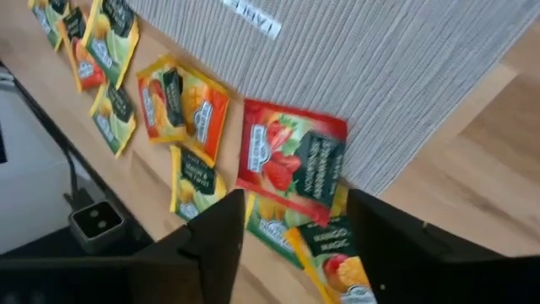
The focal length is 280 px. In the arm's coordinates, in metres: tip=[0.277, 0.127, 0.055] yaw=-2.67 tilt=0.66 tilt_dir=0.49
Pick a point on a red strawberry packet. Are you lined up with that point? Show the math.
Red strawberry packet: at (293, 138)
Going straight down, the gripper lands at: (360, 154)
Error right in the picture ≈ -0.041 m
Error up in the picture ≈ 0.004 m
Picture right, in the arm's axes = (cos(yaw), sin(yaw)) = (cos(-2.67), sin(-2.67)) = (-0.891, -0.454)
Picture up, in the arm's axes = (-sin(yaw), cos(yaw)) = (0.454, -0.891)
Move = error right × picture right + error up × picture up = -0.041 × (-0.891, -0.454) + 0.004 × (0.454, -0.891) = (0.038, 0.015) m
Goal = tip + move = (0.277, 0.127) + (0.038, 0.015) = (0.315, 0.142) m
Distance to move = √(0.038² + 0.015²) = 0.041 m
Lined up (within 0.02 m)? 0.041 ≥ 0.02, so no
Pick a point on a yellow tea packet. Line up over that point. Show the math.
Yellow tea packet: at (111, 111)
Going straight down, the gripper lands at: (360, 154)
Error right in the picture ≈ -0.261 m
Error up in the picture ≈ -0.005 m (as if seen from straight overhead; perspective puts the point's pixel above the landing spot)
Picture right, in the arm's axes = (cos(yaw), sin(yaw)) = (cos(-2.67), sin(-2.67)) = (-0.891, -0.454)
Picture up, in the arm's axes = (-sin(yaw), cos(yaw)) = (0.454, -0.891)
Move = error right × picture right + error up × picture up = -0.261 × (-0.891, -0.454) + (-0.005) × (0.454, -0.891) = (0.230, 0.123) m
Goal = tip + move = (0.277, 0.127) + (0.230, 0.123) = (0.507, 0.250) m
Distance to move = √(0.230² + 0.123²) = 0.261 m
Lined up before the move (within 0.02 m)? 0.261 ≥ 0.02, so no
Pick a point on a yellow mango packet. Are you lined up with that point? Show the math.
Yellow mango packet: at (199, 188)
Going straight down, the gripper lands at: (360, 154)
Error right in the picture ≈ -0.134 m
Error up in the picture ≈ -0.060 m
Picture right, in the arm's axes = (cos(yaw), sin(yaw)) = (cos(-2.67), sin(-2.67)) = (-0.891, -0.454)
Picture up, in the arm's axes = (-sin(yaw), cos(yaw)) = (0.454, -0.891)
Move = error right × picture right + error up × picture up = -0.134 × (-0.891, -0.454) + (-0.060) × (0.454, -0.891) = (0.092, 0.114) m
Goal = tip + move = (0.277, 0.127) + (0.092, 0.114) = (0.369, 0.241) m
Distance to move = √(0.092² + 0.114²) = 0.146 m
Lined up (within 0.02 m)? 0.146 ≥ 0.02, so no
